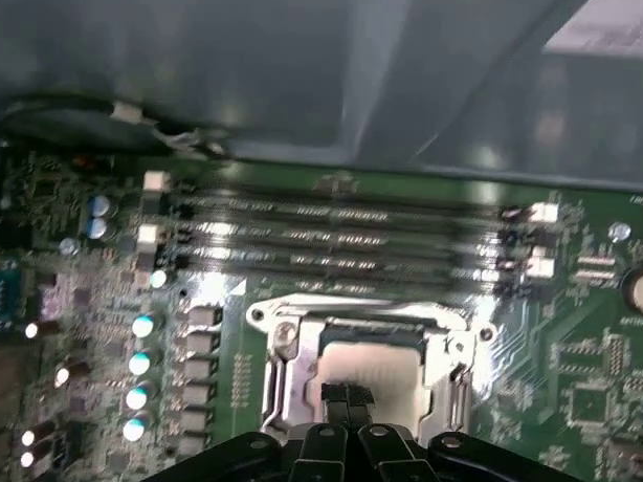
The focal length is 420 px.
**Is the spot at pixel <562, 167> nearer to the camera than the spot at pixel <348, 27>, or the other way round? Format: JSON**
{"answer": "spot at pixel <348, 27>"}

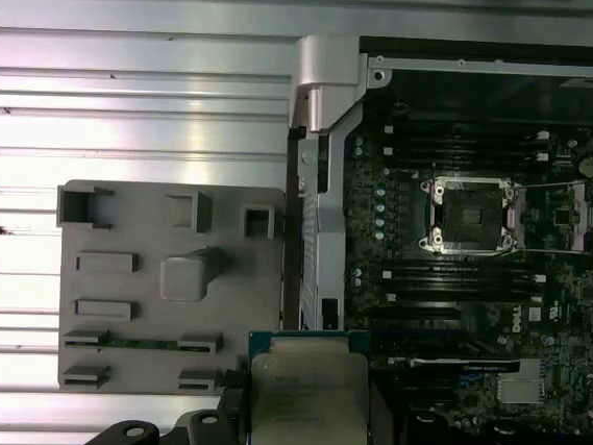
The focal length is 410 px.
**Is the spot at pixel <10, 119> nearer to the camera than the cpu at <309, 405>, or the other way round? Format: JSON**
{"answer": "cpu at <309, 405>"}

